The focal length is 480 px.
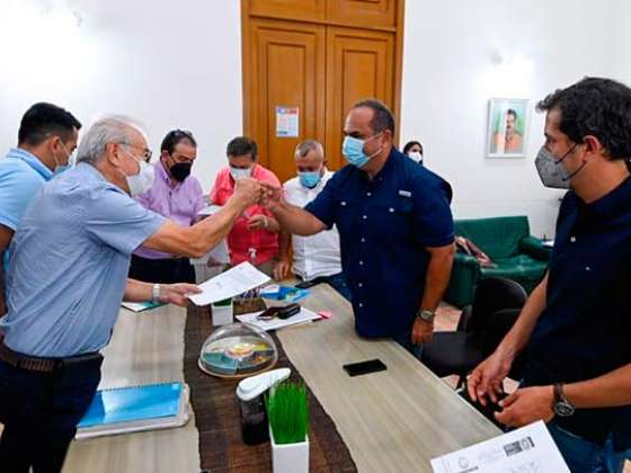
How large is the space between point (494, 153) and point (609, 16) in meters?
2.04

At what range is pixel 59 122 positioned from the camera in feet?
7.02

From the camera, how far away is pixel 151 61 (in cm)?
403

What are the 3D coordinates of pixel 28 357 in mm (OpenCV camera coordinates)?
(-843, 357, 1450)

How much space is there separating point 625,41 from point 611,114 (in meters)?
5.28

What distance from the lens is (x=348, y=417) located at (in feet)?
4.32

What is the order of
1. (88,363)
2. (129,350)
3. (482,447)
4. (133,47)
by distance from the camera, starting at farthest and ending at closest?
(133,47) → (129,350) → (88,363) → (482,447)

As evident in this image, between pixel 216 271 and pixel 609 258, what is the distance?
1.95 m

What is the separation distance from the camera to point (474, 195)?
5.30 metres

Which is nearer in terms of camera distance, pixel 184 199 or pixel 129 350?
pixel 129 350

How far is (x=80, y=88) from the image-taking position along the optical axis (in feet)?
12.8

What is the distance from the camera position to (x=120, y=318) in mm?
2090

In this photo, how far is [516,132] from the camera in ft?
17.3

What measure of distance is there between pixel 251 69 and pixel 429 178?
2945 millimetres

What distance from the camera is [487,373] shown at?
143 centimetres

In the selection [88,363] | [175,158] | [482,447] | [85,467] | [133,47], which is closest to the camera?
[482,447]

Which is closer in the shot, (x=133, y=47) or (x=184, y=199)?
(x=184, y=199)

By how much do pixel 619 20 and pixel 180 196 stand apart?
5277mm

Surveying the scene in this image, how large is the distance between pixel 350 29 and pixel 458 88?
4.27 ft

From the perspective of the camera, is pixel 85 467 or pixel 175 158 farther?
pixel 175 158

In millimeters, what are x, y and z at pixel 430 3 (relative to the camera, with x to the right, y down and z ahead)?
(1158, -2328, 4726)

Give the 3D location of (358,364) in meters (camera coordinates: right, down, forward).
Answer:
(0.15, 0.43, 1.61)

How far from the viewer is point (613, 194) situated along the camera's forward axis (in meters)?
1.11
